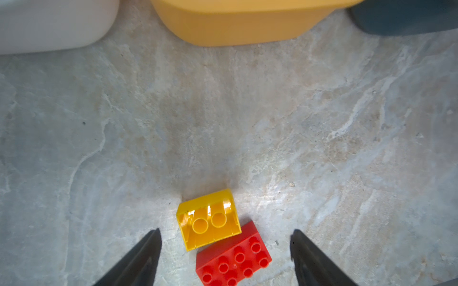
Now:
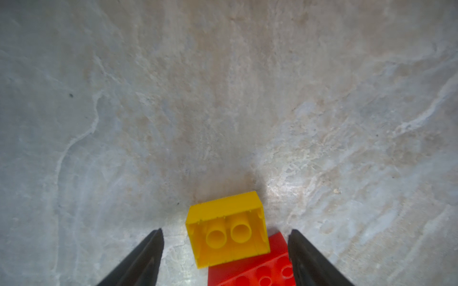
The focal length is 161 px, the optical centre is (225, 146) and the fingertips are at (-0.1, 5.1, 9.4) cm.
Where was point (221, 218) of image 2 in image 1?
[203, 208]
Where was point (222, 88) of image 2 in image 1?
[200, 113]
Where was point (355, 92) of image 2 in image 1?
[296, 111]
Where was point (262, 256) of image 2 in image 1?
[235, 237]
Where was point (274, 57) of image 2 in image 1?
[236, 90]
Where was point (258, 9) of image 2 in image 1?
[223, 58]
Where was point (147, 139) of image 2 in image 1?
[144, 153]
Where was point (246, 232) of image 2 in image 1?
[222, 219]
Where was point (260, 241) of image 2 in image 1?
[233, 225]
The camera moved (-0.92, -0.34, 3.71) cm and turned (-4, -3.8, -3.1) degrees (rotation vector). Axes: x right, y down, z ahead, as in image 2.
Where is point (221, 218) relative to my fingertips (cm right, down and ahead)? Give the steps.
Same point in image 1: (203, 208)
Lens distortion: small
With the camera's turn undone = (203, 208) rotated by (4, 3.8, 3.1) degrees = (211, 194)
Parallax in y = 194 − 218 = -24 px
Pixels from centre = 194 − 146 = 48 px
Depth = (focal length × move down − pixels from centre × move ahead) ÷ parallax = (161 × (-0.34) − 48 × 3.71) ÷ (-24) = (-54.74 − 178.08) ÷ (-24) = -232.82 ÷ (-24) = 9.7 cm
Right of the camera ≈ -0.2 cm
Down from the camera ≈ 4.1 cm
From the fingertips = (right, down, depth) − fingertips = (-0.2, 4.1, 9.7) − (-0.1, 5.1, 9.4) = (-0.1, -1.0, 0.3) cm
Would the fingertips close on that exact spot? maybe
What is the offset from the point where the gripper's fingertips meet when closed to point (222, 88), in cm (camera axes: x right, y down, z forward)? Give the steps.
Same point in image 1: (200, 113)
Lens distortion: small, but non-square pixels can throw off triangulation
Depth by eye ≈ 10.6 cm
Right of the camera ≈ -0.2 cm
Down from the camera ≈ -3.6 cm
From the fingertips = (right, down, depth) − fingertips = (-0.2, -3.6, 10.6) − (-0.1, 5.1, 9.4) = (-0.1, -8.7, 1.2) cm
Would the fingertips close on that exact spot? no
